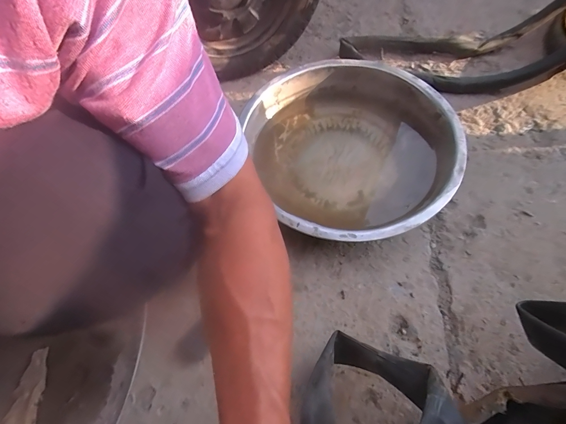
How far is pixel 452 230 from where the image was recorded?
500mm

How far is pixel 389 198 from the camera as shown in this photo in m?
0.485

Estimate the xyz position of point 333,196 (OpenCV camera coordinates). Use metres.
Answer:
(0.090, -0.027, 0.512)

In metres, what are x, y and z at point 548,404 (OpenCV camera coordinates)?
(0.213, 0.154, 0.229)

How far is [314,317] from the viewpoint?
17.69 inches

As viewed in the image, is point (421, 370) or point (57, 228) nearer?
point (57, 228)

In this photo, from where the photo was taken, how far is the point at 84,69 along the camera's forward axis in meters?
0.168

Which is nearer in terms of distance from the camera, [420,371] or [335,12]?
[420,371]

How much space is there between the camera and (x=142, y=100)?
18.1 cm

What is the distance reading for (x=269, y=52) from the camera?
69.7 centimetres

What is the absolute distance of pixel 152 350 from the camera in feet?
1.450

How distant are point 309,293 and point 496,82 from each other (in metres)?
0.602

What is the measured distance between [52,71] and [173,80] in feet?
0.211

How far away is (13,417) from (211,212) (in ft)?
1.523

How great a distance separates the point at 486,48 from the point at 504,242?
492mm

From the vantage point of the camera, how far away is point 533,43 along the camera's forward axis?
0.675m

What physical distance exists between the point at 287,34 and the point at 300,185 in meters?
0.379

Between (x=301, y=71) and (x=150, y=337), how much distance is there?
1.790ft

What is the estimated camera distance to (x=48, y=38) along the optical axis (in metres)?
0.147

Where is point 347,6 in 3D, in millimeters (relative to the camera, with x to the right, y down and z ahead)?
(195, -620, 860)

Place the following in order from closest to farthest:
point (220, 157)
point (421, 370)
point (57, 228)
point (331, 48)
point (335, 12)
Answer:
point (57, 228) < point (220, 157) < point (421, 370) < point (331, 48) < point (335, 12)

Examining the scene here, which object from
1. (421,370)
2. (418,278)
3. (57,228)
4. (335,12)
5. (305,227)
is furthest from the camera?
(335,12)
